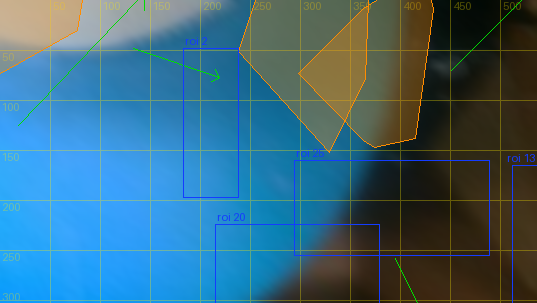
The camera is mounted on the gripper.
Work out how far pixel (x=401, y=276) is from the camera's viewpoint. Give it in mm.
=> 173
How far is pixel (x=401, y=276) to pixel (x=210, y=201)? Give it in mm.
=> 115
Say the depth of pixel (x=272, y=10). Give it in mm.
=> 69
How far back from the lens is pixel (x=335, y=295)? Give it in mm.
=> 222
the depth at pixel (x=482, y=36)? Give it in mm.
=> 76
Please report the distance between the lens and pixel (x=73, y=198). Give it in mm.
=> 66
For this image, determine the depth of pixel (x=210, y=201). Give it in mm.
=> 68
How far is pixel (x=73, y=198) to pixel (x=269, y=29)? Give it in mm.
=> 26
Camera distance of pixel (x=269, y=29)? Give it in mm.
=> 69
